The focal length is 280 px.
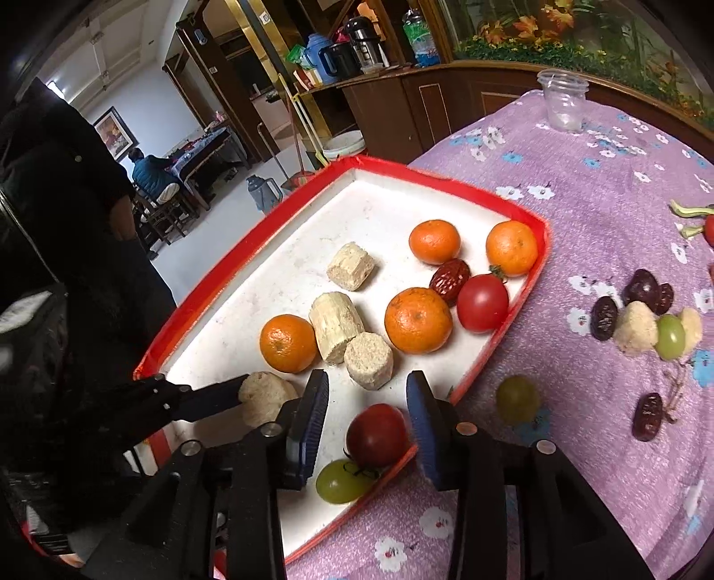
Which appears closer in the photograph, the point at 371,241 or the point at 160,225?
the point at 371,241

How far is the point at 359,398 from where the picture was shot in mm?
151

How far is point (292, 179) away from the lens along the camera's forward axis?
209.3 centimetres

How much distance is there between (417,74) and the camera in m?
0.91

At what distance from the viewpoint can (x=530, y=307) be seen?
14.9 centimetres

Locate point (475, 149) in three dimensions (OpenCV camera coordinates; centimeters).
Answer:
(12.5, -17.7, 25.4)

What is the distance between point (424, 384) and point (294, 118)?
2.19 m

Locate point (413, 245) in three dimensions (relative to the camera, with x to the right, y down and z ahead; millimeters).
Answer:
(32, -40, 173)

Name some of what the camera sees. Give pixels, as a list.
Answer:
- blue thermos jug [315,50]
- purple flowered tablecloth [593,188]

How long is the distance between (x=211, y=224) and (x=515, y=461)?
3.10 meters

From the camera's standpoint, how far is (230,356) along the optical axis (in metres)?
0.19

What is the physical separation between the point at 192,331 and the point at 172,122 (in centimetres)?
500.8

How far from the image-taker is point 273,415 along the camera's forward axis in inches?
5.25

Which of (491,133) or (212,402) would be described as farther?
(491,133)

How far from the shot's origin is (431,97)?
1010 millimetres

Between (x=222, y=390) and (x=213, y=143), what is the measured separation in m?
3.66

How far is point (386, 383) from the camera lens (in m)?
0.15

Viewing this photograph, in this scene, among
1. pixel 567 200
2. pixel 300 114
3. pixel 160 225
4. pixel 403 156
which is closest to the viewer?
pixel 567 200
